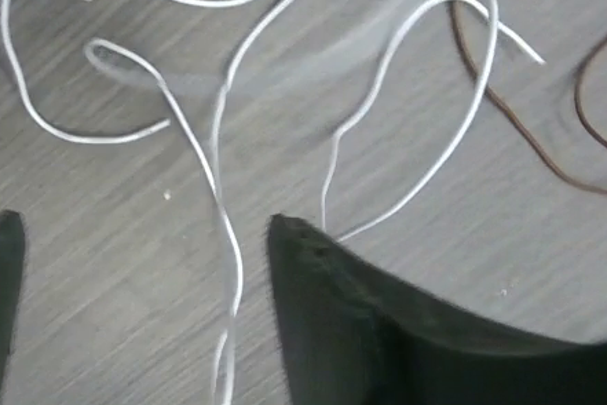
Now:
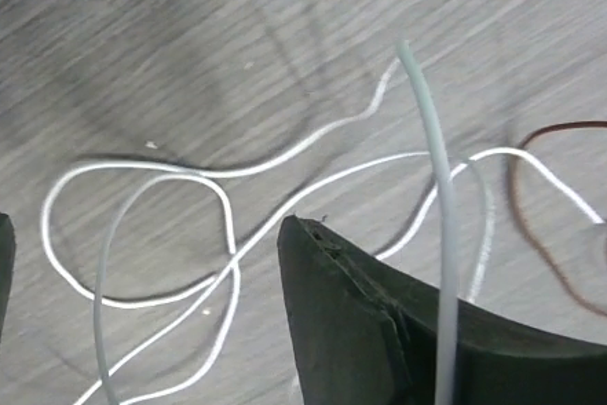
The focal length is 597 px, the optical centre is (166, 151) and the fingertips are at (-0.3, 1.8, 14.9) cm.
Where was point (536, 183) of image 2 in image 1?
[484, 31]
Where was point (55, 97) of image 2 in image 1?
out of view
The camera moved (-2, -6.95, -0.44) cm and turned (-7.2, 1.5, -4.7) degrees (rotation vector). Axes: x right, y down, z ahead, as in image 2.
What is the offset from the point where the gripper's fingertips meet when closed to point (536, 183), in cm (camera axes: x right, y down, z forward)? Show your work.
Same point in image 1: (484, 31)
Lens distortion: small
Without the rotation = (484, 31) rotated by (7.2, -1.5, 4.7) degrees = (486, -20)
Parallax in y = -20 - 183 = -203 px
Pixels from centre = -20 - 151 = -171 px
Depth = (focal length * move down - pixels from centre * move ahead) / parallax = (597 * (-6.95) - (-171) * (-0.44)) / (-203) = (-4149.15 - 75.24) / (-203) = -4224.39 / (-203) = 20.8 cm
Right of the camera = (x - centre x) * depth / focal length = (536 - 166) * 20.8 / 597 = 12.9 cm
Down from the camera = (y - centre y) * depth / focal length = (183 - 151) * 20.8 / 597 = 1.1 cm
Offset = (right, down, depth) - fingertips = (12.9, 1.1, 20.8) - (-0.3, 1.8, 14.9) = (13.2, -0.7, 5.9) cm
Between the fingers? no
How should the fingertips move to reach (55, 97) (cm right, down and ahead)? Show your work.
Same point in image 1: out of view, so can't triangulate
Depth by eye ~ 16.5 cm
Right of the camera = (x - centre x) * depth / focal length = (55 - 166) * 16.5 / 597 = -3.1 cm
Down from the camera = (y - centre y) * depth / focal length = (97 - 151) * 16.5 / 597 = -1.5 cm
Offset = (right, down, depth) - fingertips = (-3.1, -1.5, 16.5) - (-0.3, 1.8, 14.9) = (-2.8, -3.3, 1.6) cm
Between the fingers? no
